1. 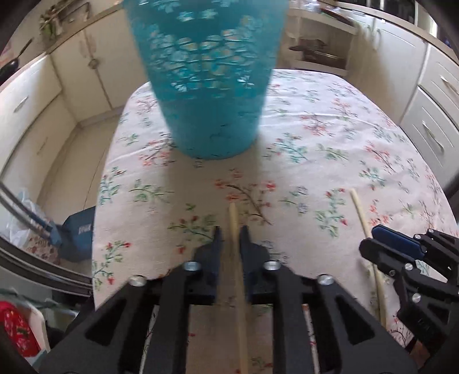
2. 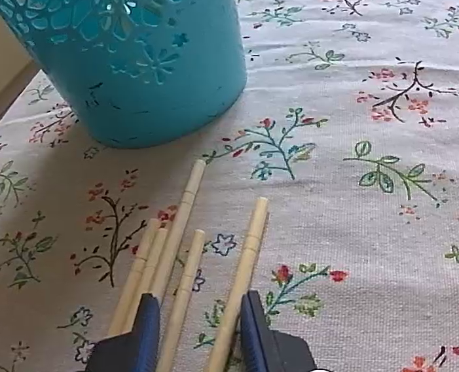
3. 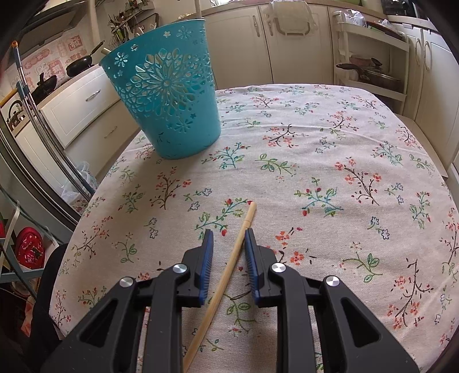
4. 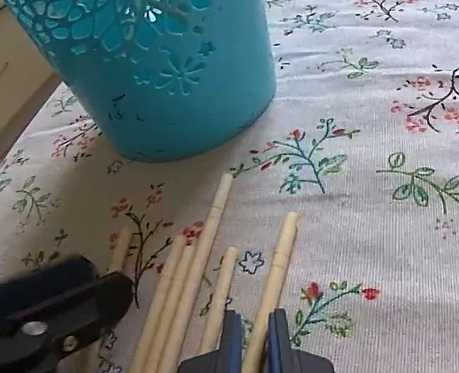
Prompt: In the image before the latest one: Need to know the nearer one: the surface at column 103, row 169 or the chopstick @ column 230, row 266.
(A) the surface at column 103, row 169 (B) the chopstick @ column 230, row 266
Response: (B)

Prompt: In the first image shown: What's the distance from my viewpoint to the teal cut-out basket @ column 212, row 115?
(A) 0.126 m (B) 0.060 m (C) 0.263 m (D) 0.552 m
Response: (A)

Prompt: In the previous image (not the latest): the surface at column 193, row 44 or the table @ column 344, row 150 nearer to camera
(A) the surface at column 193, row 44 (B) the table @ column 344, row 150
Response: (A)

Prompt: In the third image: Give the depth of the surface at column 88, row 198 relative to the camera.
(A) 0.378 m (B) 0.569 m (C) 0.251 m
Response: (B)

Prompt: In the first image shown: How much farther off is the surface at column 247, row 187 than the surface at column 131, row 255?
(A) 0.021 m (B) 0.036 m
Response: (B)

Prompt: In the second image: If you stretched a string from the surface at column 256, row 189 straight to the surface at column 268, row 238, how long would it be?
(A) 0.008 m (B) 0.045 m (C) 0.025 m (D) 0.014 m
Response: (C)

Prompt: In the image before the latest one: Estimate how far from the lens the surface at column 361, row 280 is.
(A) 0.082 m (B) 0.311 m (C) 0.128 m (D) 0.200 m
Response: (A)

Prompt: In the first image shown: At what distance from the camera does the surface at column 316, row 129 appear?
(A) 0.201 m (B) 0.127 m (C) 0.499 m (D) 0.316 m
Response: (A)

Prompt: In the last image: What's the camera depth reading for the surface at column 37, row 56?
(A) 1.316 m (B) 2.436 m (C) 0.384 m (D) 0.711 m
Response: (A)

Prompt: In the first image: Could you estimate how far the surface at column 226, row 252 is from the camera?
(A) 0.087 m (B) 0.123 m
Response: (B)

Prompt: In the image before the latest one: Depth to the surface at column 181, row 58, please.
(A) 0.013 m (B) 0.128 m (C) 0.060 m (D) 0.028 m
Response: (B)

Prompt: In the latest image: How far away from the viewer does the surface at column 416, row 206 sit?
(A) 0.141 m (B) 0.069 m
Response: (A)

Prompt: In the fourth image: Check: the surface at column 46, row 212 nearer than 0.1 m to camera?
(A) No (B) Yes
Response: (A)

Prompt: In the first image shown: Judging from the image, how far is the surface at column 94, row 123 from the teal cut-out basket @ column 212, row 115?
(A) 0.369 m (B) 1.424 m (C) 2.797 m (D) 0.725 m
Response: (B)

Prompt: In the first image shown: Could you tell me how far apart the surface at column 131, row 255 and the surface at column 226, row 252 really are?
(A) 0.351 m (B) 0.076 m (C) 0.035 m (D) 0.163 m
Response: (B)

